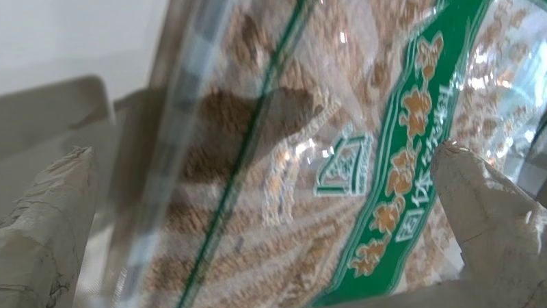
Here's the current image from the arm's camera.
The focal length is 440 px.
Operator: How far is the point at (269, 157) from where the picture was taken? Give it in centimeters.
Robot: ~16.5 cm
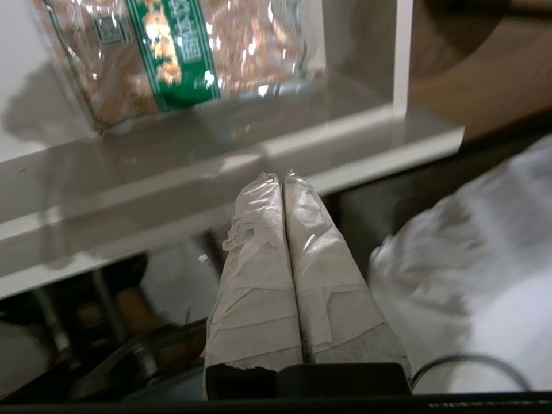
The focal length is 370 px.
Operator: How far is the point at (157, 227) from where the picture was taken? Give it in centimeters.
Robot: ~30.3 cm
